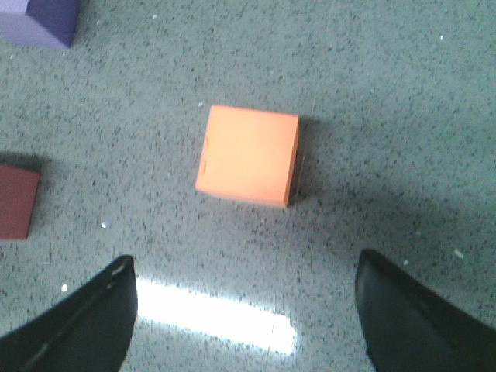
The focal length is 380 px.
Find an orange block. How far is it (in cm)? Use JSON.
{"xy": [248, 156], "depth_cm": 25.2}
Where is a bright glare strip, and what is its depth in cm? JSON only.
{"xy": [217, 314], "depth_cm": 29.8}
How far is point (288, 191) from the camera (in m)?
0.28
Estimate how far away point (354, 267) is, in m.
0.29
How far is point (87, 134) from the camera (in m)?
0.34
